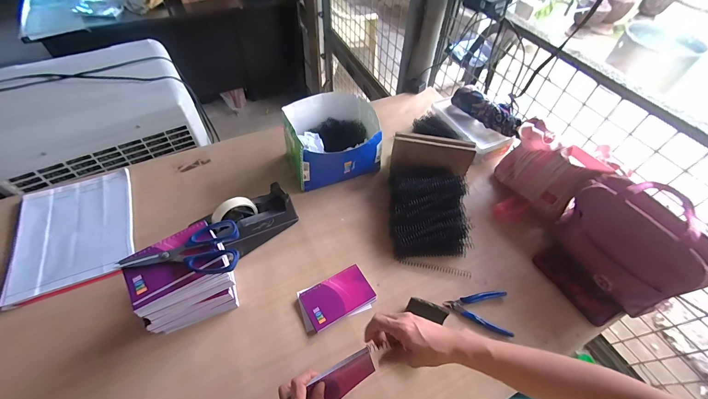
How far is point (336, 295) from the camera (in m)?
0.575
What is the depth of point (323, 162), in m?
0.706
